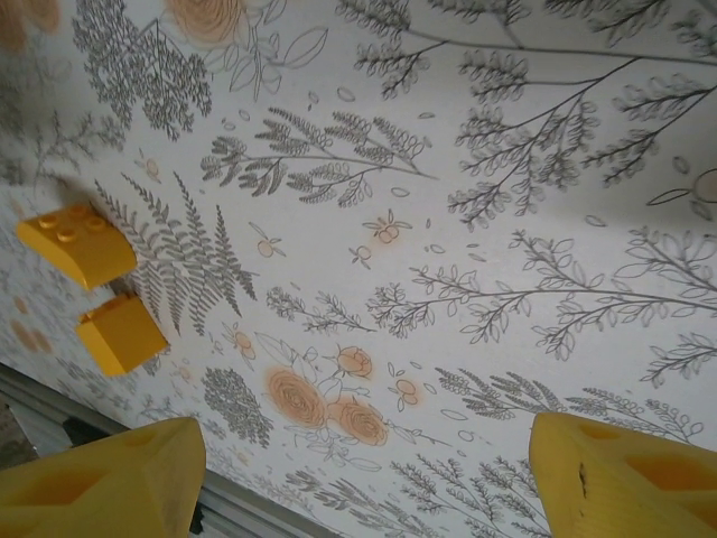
Pixel (417, 481) appears at a camera distance of 217 millimeters.
As the crow flies, pixel (260, 476) to pixel (235, 46) is 271 millimeters.
Between pixel (260, 476) and pixel (277, 256), the one that comes first in depth is pixel (277, 256).
